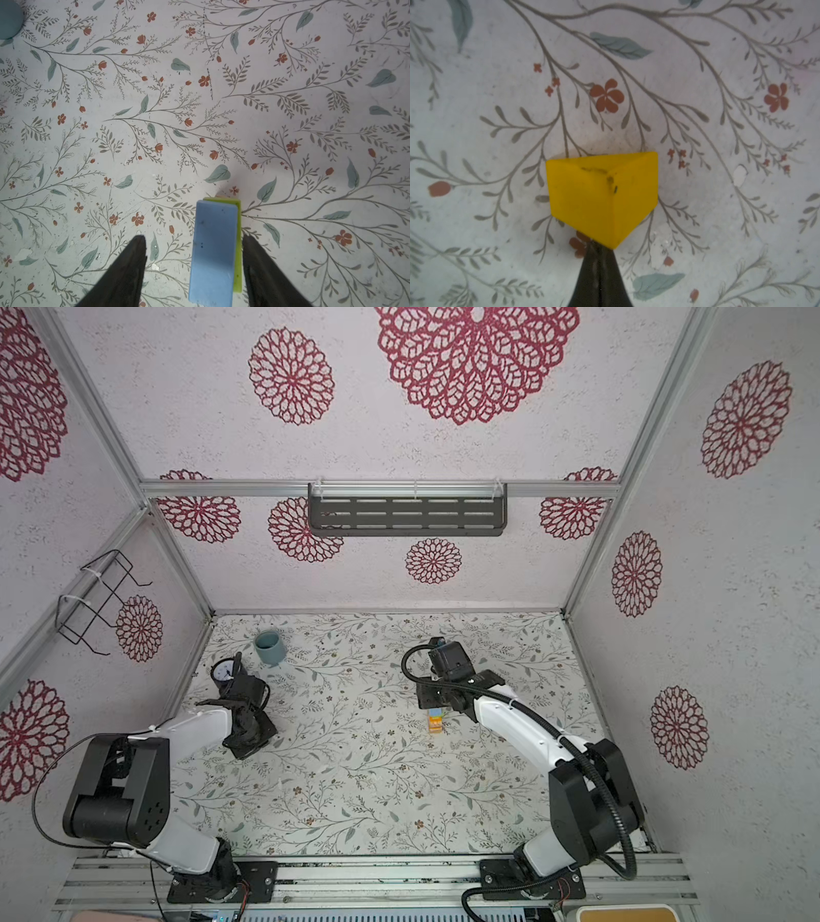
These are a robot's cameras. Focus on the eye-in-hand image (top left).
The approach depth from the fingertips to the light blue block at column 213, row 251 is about 1.4 cm.
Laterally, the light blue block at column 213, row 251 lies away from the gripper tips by 1.4 cm right.
